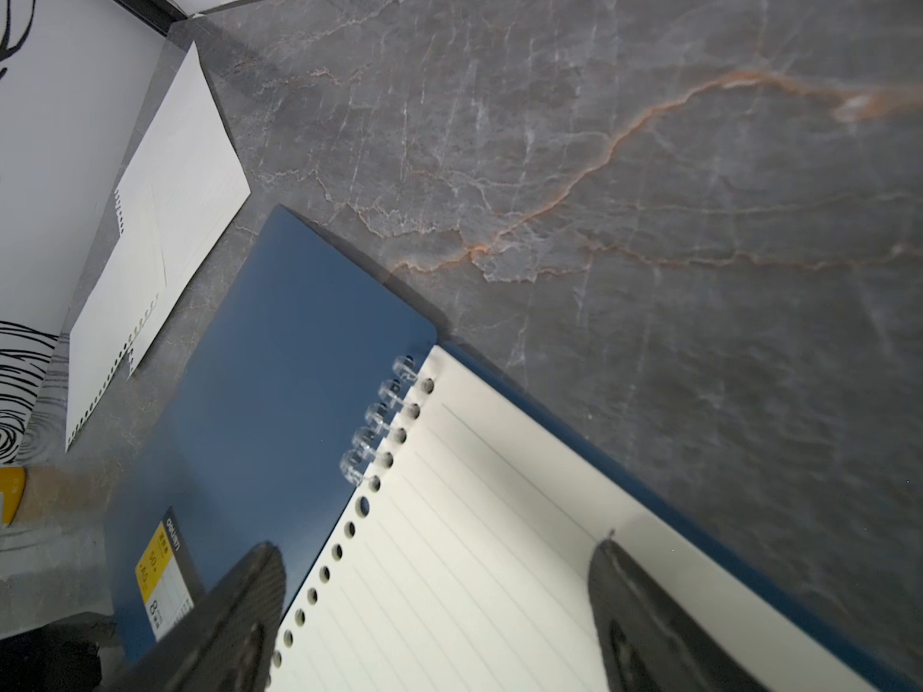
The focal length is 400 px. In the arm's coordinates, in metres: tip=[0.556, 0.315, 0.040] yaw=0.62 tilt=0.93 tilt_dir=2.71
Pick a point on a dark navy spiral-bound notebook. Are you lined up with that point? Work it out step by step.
Dark navy spiral-bound notebook: pixel (233, 480)
Going straight down, the gripper lands at: (489, 545)
Offset right in the picture ≈ -0.139 m
Offset up in the picture ≈ 0.013 m
Picture right, in the arm's axes = (cos(yaw), sin(yaw)) = (cos(0.62), sin(0.62)) = (0.814, 0.581)
Picture up, in the arm's axes = (-sin(yaw), cos(yaw)) = (-0.581, 0.814)
Move = offset right × picture right + offset up × picture up = -0.139 × (0.814, 0.581) + 0.013 × (-0.581, 0.814) = (-0.121, -0.070) m
New position = tip + move = (0.556, 0.315) + (-0.121, -0.070) = (0.435, 0.245) m
Length of the move = √((-0.121)² + (-0.070)²) = 0.140 m
Lined up (within 0.02 m)? 0.140 ≥ 0.02, so no
